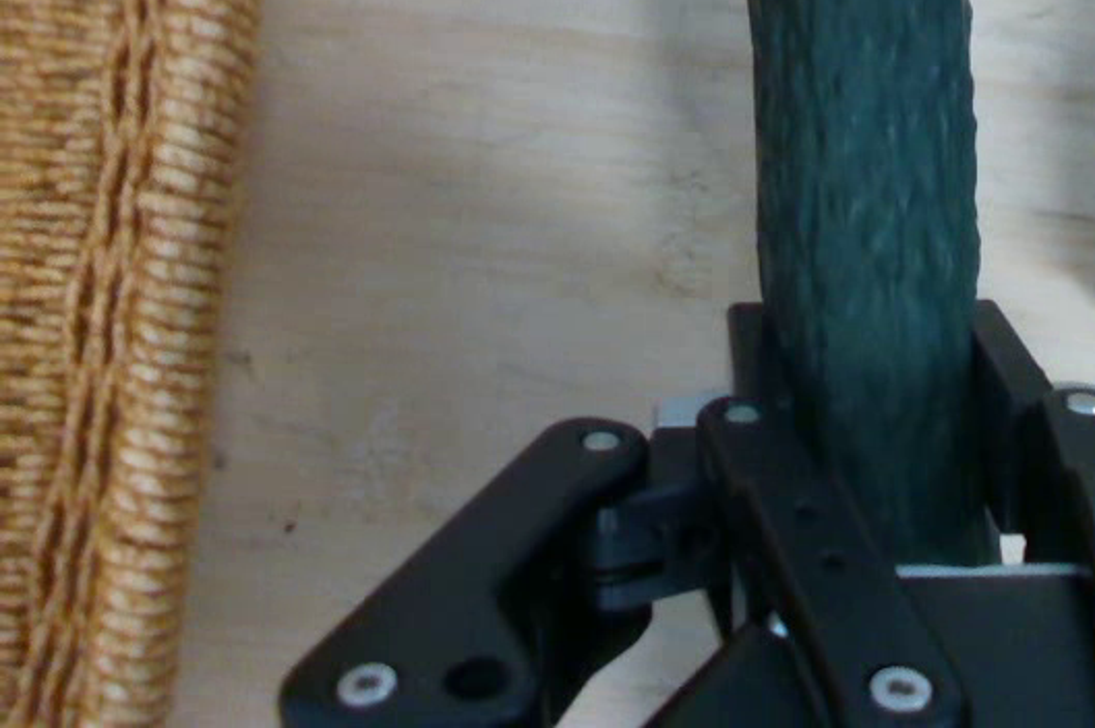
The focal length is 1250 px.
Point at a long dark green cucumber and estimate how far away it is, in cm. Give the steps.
Position in the image: (857, 129)
Opposite edges: (758, 154), (976, 136)
Span in pixels = sqrt((976 - 758)**2 + (154 - 136)**2) = 219 px
True span ~ 3.0 cm
Depth = focal length * true span / span in pixels = 1250 * 3.0 / 219 = 17.1 cm
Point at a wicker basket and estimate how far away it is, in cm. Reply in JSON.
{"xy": [114, 214], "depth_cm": 23.0}
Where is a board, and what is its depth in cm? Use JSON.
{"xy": [499, 147], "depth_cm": 24.1}
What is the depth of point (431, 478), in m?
0.237
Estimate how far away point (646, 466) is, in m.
0.147
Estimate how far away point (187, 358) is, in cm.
16.3
